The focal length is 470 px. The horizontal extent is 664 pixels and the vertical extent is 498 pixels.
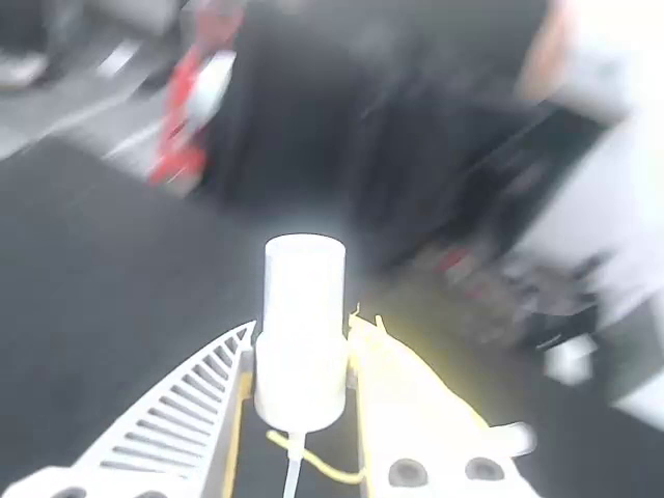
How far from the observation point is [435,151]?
684 millimetres

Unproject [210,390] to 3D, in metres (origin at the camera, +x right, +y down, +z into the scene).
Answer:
(-0.022, 0.029, 0.094)

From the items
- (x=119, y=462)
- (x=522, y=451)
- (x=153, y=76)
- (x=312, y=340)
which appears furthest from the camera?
(x=153, y=76)

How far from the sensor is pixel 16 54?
1706 mm

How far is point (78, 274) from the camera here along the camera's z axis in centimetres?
45.0

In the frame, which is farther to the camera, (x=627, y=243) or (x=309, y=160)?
(x=627, y=243)

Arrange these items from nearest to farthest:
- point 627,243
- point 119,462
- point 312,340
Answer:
point 119,462 < point 312,340 < point 627,243

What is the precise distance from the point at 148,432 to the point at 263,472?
1.045 ft

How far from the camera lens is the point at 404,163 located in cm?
68.5

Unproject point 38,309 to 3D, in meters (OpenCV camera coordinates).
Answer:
(-0.248, 0.059, 0.416)

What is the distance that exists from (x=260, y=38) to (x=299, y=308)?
0.608m

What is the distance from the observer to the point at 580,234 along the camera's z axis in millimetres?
1525

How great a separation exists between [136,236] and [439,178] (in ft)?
1.463

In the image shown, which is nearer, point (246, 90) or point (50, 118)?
point (246, 90)

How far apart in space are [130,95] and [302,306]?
1.976 meters

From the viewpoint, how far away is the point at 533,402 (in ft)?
1.557

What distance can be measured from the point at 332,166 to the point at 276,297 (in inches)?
24.11

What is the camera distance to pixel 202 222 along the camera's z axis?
53.8 cm

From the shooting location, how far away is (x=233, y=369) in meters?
0.101

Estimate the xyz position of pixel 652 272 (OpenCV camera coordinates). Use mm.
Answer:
(960, 84, 1361)

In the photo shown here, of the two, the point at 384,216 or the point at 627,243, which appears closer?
the point at 384,216

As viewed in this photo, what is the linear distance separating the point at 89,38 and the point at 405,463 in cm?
233.9

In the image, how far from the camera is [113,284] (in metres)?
0.451
